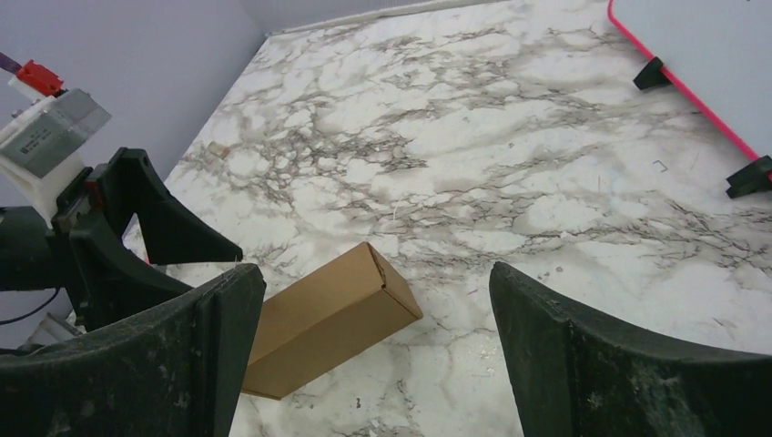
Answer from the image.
1. Project the fingertip-to-box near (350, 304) vector onto the approach axis: how long is it?
8.0 centimeters
2. Project the fingertip-to-whiteboard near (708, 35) vector onto the approach axis: how long is it?
28.3 centimeters
3. Before grasping the box, does the gripper need to go left?
yes
4. is the gripper right of the whiteboard
no
